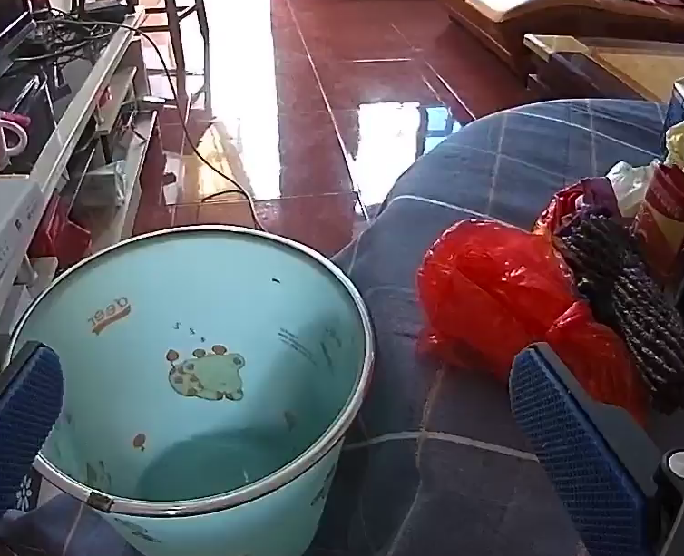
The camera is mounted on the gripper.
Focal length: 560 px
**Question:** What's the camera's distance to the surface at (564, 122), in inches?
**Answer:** 20 inches.

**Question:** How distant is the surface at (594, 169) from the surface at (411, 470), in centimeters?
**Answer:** 33 centimeters.

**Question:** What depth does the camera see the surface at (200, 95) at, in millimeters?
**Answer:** 2054 millimeters.

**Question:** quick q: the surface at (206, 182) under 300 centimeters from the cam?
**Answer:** Yep.

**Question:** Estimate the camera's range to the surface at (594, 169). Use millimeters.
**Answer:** 459 millimeters.

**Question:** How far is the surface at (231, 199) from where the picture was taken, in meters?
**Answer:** 1.54 meters.

